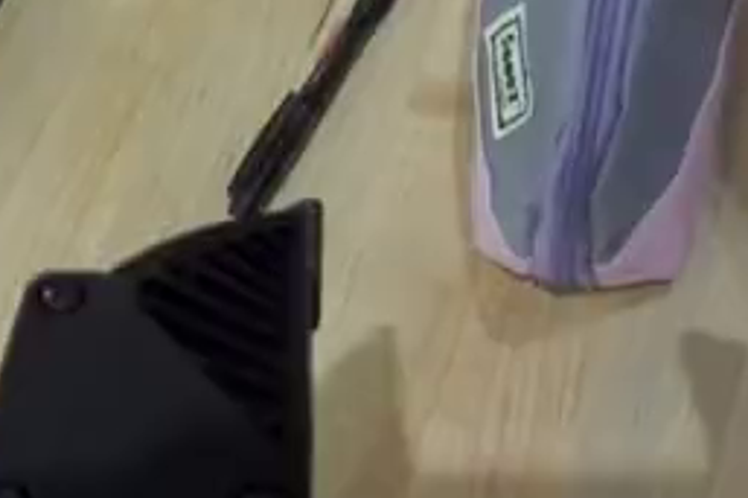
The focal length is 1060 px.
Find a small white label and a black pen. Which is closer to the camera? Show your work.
Small white label: pixel (507, 50), depth ≈ 32.1 cm
Black pen: pixel (292, 123), depth ≈ 39.7 cm
Compare the depths: 32.1 < 39.7
Closer: small white label
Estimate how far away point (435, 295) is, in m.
0.371
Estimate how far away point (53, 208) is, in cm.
41.1
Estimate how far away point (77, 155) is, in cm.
41.7
